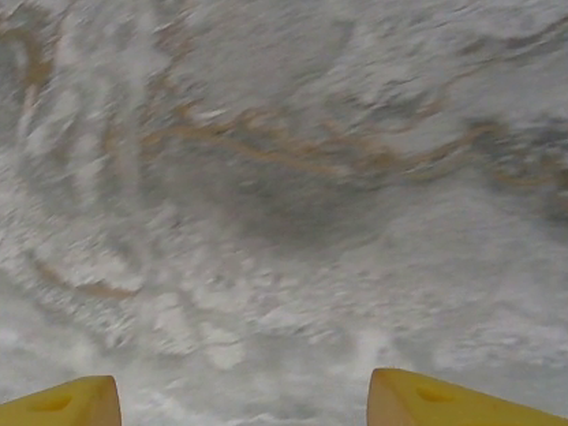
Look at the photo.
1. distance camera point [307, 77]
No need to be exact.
7 in
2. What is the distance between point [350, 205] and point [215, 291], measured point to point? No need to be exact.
2 in
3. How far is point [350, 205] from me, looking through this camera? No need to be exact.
7 in
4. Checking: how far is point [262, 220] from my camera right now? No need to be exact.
7 in
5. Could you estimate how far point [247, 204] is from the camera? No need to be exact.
7 in
